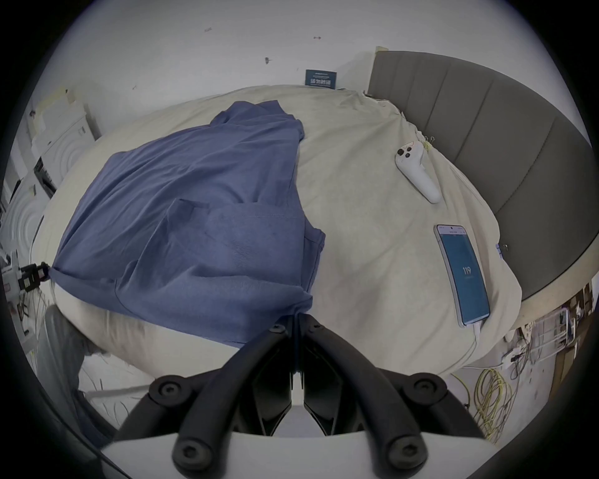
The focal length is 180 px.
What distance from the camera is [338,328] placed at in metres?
0.15

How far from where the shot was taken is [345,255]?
0.19 m

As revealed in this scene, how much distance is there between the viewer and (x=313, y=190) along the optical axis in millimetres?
241

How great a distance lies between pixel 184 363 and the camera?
0.425 ft

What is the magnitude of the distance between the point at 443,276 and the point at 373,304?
11.1 centimetres

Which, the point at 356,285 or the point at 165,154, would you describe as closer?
the point at 356,285

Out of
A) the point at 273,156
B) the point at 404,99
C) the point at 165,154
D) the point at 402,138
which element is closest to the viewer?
the point at 273,156

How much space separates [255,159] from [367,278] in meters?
0.23

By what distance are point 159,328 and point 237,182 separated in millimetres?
214

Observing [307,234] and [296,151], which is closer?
[307,234]

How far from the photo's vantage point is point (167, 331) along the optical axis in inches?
5.68

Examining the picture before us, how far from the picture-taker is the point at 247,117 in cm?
35.2

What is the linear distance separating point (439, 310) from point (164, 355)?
31.7cm

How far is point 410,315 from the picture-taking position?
15.6cm

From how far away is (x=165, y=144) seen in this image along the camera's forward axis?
1.028 ft

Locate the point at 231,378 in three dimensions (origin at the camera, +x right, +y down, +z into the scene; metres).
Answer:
(-0.025, 0.050, 0.048)

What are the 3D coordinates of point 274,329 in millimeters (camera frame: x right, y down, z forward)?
(-13, 47, 85)

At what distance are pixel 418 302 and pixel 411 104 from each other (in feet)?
1.97

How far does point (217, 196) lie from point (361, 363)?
23.4 cm

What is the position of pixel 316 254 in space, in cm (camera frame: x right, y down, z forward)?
(1.7, 1.6, 18.7)

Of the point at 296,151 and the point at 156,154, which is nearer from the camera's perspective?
the point at 296,151

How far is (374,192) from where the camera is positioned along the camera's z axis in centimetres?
24.5

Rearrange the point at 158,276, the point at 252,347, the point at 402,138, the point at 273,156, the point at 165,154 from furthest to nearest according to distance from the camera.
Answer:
the point at 402,138
the point at 165,154
the point at 273,156
the point at 158,276
the point at 252,347
